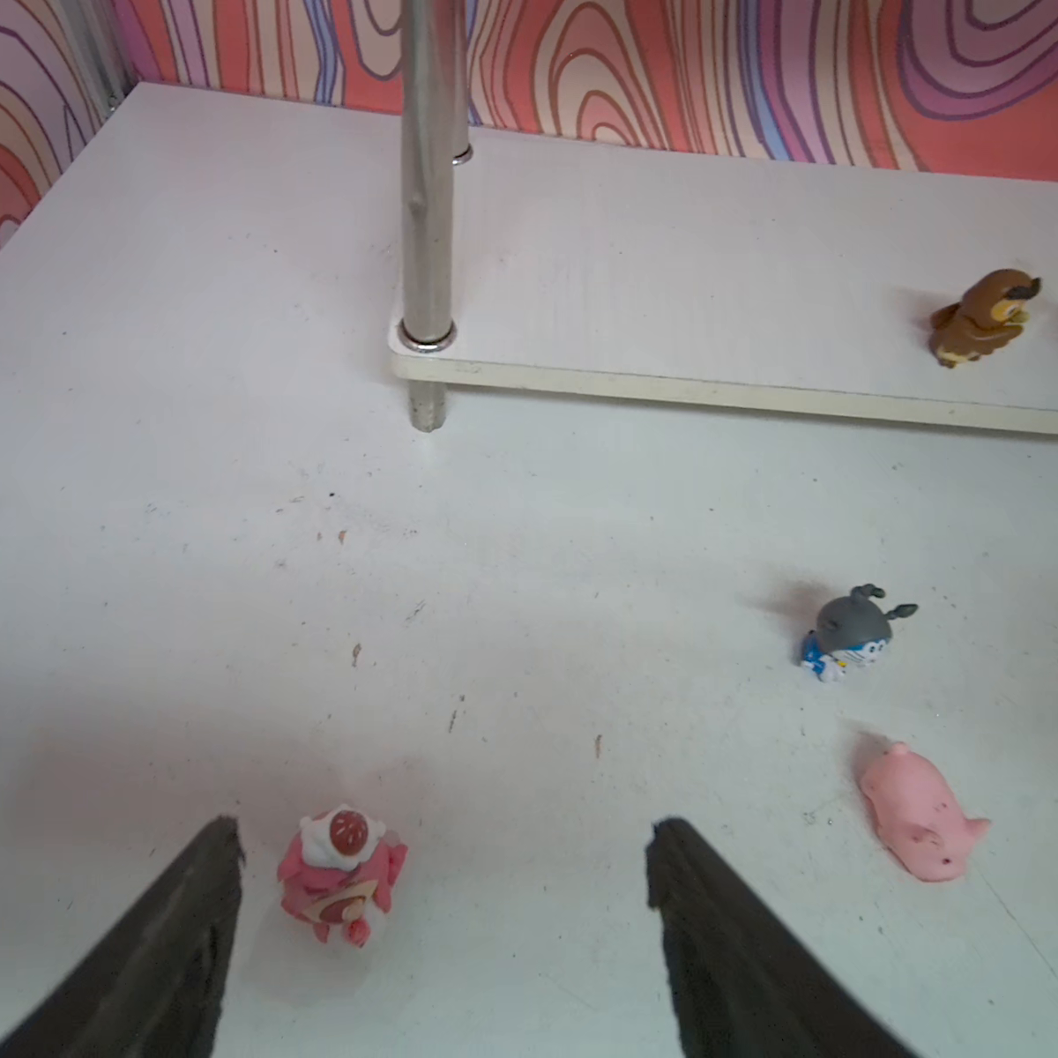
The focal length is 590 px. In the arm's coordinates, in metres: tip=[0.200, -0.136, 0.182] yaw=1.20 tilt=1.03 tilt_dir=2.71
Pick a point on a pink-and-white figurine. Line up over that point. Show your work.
Pink-and-white figurine: pixel (342, 865)
Spot straight below the gripper: (406, 892)
Offset right in the image ≈ -0.024 m
Offset up in the image ≈ 0.006 m
Image right, in the arm's axes = (cos(yaw), sin(yaw)) = (cos(1.20), sin(1.20)) = (0.362, 0.932)
Image up, in the arm's axes = (-sin(yaw), cos(yaw)) = (-0.932, 0.362)
Move = offset right × image right + offset up × image up = -0.024 × (0.362, 0.932) + 0.006 × (-0.932, 0.362) = (-0.014, -0.020) m
Target = tip + move = (0.200, -0.136) + (-0.014, -0.020) = (0.186, -0.156) m
Distance to move = √((-0.014)² + (-0.020)²) = 0.024 m
Already lined up (within 0.02 m)? 0.024 ≥ 0.02, so no
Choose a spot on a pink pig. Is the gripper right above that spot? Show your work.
Pink pig: pixel (924, 828)
Spot straight below the gripper: (406, 892)
Offset right in the image ≈ 0.208 m
Offset up in the image ≈ 0.019 m
Image right, in the arm's axes = (cos(yaw), sin(yaw)) = (cos(1.20), sin(1.20)) = (0.362, 0.932)
Image up, in the arm's axes = (-sin(yaw), cos(yaw)) = (-0.932, 0.362)
Move = offset right × image right + offset up × image up = 0.208 × (0.362, 0.932) + 0.019 × (-0.932, 0.362) = (0.058, 0.201) m
Target = tip + move = (0.200, -0.136) + (0.058, 0.201) = (0.258, 0.065) m
Distance to move = √(0.058² + 0.201²) = 0.209 m
Lined up (within 0.02 m)? 0.209 ≥ 0.02, so no
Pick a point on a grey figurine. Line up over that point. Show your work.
Grey figurine: pixel (847, 641)
Spot straight below the gripper: (406, 892)
Offset right in the image ≈ 0.195 m
Offset up in the image ≈ 0.090 m
Image right, in the arm's axes = (cos(yaw), sin(yaw)) = (cos(1.20), sin(1.20)) = (0.362, 0.932)
Image up, in the arm's axes = (-sin(yaw), cos(yaw)) = (-0.932, 0.362)
Move = offset right × image right + offset up × image up = 0.195 × (0.362, 0.932) + 0.090 × (-0.932, 0.362) = (-0.013, 0.214) m
Target = tip + move = (0.200, -0.136) + (-0.013, 0.214) = (0.187, 0.078) m
Distance to move = √((-0.013)² + 0.214²) = 0.214 m
Already lined up (within 0.02 m)? 0.214 ≥ 0.02, so no
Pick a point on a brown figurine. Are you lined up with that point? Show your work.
Brown figurine: pixel (977, 324)
Spot straight below the gripper: (406, 892)
Offset right in the image ≈ 0.270 m
Offset up in the image ≈ 0.219 m
Image right, in the arm's axes = (cos(yaw), sin(yaw)) = (cos(1.20), sin(1.20)) = (0.362, 0.932)
Image up, in the arm's axes = (-sin(yaw), cos(yaw)) = (-0.932, 0.362)
Move = offset right × image right + offset up × image up = 0.270 × (0.362, 0.932) + 0.219 × (-0.932, 0.362) = (-0.106, 0.331) m
Target = tip + move = (0.200, -0.136) + (-0.106, 0.331) = (0.094, 0.195) m
Distance to move = √((-0.106)² + 0.331²) = 0.348 m
Lined up (within 0.02 m)? 0.348 ≥ 0.02, so no
